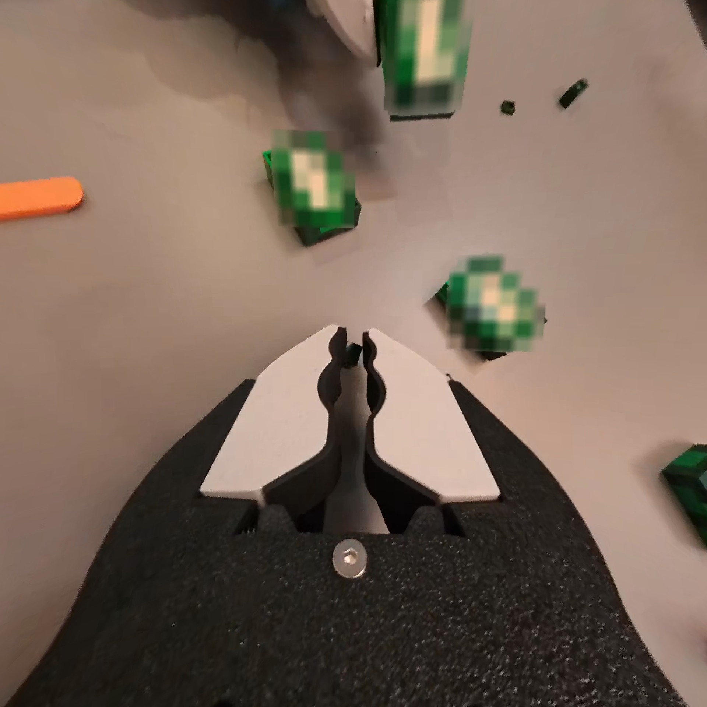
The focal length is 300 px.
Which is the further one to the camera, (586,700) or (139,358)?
(139,358)

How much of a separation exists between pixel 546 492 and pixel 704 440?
0.205 metres

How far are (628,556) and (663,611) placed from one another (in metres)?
0.030

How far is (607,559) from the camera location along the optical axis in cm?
15.4

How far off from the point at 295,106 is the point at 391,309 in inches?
5.46

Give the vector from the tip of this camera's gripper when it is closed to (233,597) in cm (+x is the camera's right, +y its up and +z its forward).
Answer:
(-1.9, -4.7, -9.8)

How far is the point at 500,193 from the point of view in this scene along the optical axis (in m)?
0.191

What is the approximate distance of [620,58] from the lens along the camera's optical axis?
23.5 centimetres

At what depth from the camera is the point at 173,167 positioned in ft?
0.526

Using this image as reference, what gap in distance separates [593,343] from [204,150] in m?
0.252

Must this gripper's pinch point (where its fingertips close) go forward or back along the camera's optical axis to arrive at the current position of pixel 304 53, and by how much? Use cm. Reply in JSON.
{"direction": "forward", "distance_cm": 4.5}

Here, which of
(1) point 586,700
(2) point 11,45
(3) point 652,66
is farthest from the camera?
(3) point 652,66

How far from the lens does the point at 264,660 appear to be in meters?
0.039

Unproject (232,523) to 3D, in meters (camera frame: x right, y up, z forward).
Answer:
(-0.023, -0.033, 0.058)

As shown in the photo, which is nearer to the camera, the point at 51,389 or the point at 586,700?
the point at 586,700

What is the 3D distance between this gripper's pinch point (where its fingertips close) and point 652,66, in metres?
0.342

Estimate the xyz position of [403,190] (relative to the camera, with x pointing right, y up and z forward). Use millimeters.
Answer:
(31, 99, 180)

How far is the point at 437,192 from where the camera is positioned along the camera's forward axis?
0.184 meters

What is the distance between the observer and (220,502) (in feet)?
0.202

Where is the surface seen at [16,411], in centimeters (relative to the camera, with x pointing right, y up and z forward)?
(-14.5, -2.5, 12.7)

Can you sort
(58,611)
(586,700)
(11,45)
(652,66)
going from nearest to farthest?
1. (586,700)
2. (58,611)
3. (11,45)
4. (652,66)

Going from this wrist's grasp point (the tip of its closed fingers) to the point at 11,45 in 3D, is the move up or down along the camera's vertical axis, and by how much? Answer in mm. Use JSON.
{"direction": "up", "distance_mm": 155}

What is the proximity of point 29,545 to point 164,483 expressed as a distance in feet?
0.378

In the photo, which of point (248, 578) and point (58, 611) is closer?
point (248, 578)

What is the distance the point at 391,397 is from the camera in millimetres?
88

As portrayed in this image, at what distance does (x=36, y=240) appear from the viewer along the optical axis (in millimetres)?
142
